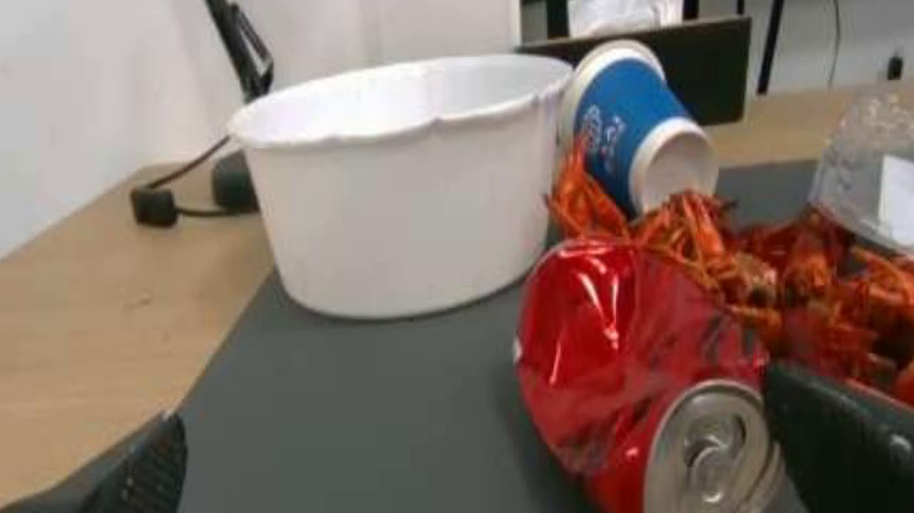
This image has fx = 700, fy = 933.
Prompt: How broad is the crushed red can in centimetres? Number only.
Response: 7.7

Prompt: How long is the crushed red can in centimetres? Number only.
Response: 12.6

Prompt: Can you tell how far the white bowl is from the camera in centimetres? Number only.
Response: 37.5

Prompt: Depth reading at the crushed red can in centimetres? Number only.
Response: 22.3

